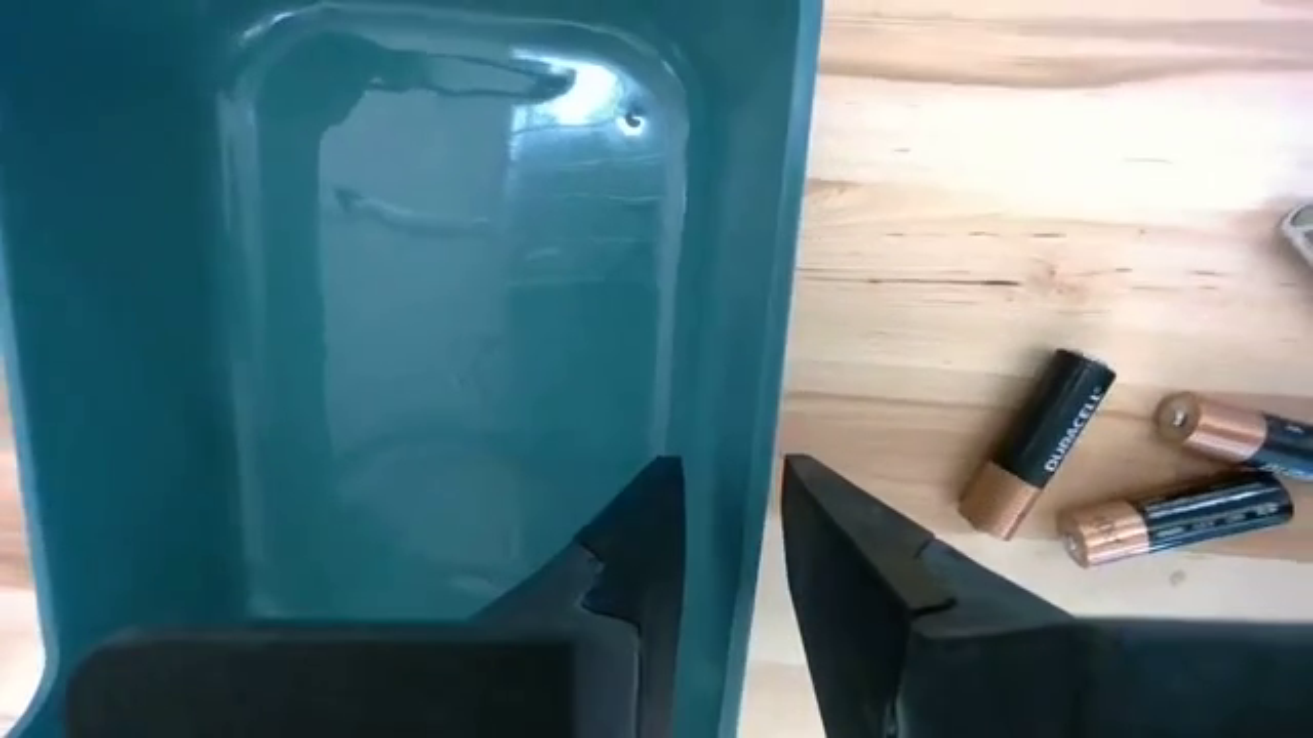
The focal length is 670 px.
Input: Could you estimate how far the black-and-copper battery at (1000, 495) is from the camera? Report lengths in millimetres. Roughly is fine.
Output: Its depth is about 161mm.
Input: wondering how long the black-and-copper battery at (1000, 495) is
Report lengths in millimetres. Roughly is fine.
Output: around 47mm
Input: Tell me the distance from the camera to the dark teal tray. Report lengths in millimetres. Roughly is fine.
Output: Looks like 162mm.
